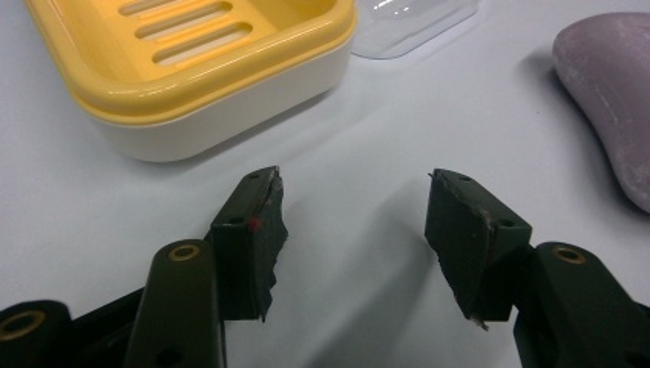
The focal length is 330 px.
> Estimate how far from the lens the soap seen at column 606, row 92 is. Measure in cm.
Approx. 12.4 cm
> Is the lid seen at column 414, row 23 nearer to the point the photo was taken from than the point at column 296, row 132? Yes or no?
No
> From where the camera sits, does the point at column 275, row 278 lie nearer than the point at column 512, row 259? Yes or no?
No
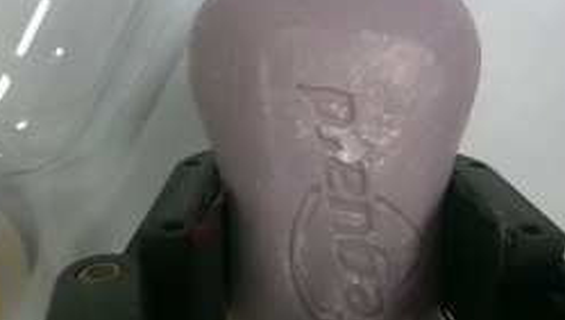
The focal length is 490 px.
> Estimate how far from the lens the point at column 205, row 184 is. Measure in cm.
Approx. 8.6 cm
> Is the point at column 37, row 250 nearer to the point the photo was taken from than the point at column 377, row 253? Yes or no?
No
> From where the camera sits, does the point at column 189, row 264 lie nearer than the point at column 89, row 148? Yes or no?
Yes
